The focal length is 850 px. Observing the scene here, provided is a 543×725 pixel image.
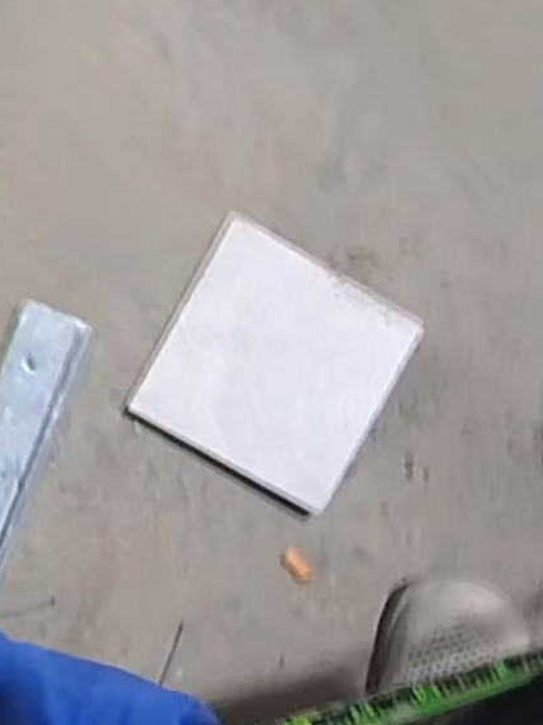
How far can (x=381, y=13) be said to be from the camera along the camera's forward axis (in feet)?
2.063

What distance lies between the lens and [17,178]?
612mm

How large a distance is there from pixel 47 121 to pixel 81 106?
0.082ft

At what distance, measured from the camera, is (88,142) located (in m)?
0.617

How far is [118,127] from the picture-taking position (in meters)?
0.618

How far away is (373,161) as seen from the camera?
0.620m

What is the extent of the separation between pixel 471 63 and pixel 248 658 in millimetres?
449

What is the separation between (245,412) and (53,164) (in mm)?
206

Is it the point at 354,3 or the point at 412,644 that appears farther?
the point at 354,3

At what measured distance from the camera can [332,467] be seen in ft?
1.936

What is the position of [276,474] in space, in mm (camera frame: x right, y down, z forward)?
(4, 78, 589)

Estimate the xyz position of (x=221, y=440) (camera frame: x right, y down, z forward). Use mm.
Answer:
(-34, 55, 596)

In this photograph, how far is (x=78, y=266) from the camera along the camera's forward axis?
2.015ft

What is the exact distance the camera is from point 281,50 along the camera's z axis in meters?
0.622

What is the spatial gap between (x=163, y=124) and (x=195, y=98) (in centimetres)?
2.8

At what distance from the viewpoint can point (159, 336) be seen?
60.5 centimetres

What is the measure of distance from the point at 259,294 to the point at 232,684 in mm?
278

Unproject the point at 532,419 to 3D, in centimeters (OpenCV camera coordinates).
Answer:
(19.1, 4.2, 61.6)

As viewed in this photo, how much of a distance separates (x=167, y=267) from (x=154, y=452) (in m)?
0.126
